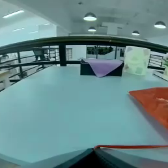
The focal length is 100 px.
The taut drawstring seen at <142, 146> is at a depth of 13 cm.
The surface at <122, 129> lies at a distance from the taut drawstring seen at <142, 146> of about 5 cm.
The distance from the surface at <2, 141> to the surface at <38, 22> is 576 cm.
From where the picture was taken, the surface at <88, 105> is about 26 cm away.
For the surface at <51, 138> versus the surface at <70, 93>, the deeper object is the surface at <70, 93>.
